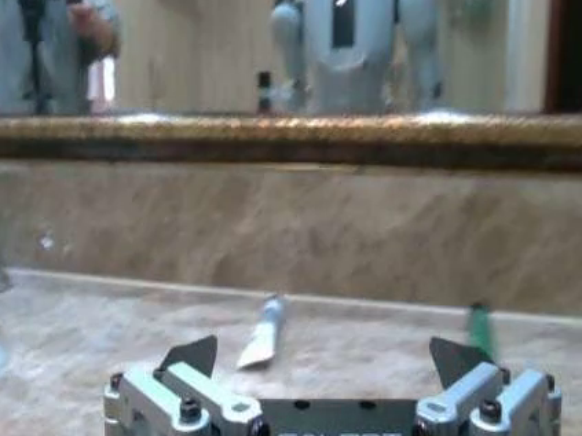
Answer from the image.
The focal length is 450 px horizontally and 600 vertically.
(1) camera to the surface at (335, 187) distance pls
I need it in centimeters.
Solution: 56.1 centimeters or so.
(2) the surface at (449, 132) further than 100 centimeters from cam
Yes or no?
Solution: No.
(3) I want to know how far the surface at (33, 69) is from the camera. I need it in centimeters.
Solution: Roughly 155.1 centimeters from the viewpoint.
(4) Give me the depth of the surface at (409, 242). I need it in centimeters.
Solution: Depth: 54.8 centimeters.
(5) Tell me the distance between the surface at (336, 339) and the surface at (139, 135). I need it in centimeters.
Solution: My estimate is 33.2 centimeters.
